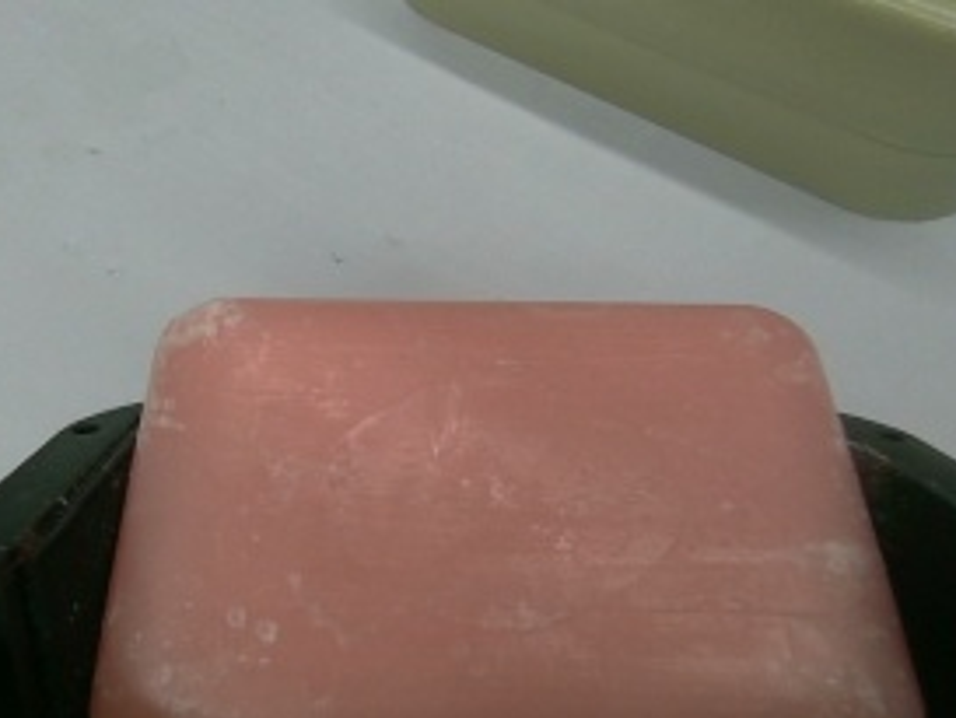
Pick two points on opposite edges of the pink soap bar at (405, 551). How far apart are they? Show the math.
True span ~ 7.2 cm
Endpoints: (122, 549), (878, 556)
Apparent span = sqrt((878 - 122)**2 + (556 - 549)**2) = 756 px
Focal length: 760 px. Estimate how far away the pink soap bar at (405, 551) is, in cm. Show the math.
Depth = focal length * true span / apparent span = 760 * 7.2 / 756 = 7.2 cm
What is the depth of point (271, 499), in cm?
7.3
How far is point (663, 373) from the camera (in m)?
0.080
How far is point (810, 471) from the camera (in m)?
0.075
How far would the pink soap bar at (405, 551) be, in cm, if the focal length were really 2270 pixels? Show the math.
Depth = focal length * true span / apparent span = 2270 * 7.2 / 756 = 21.6 cm
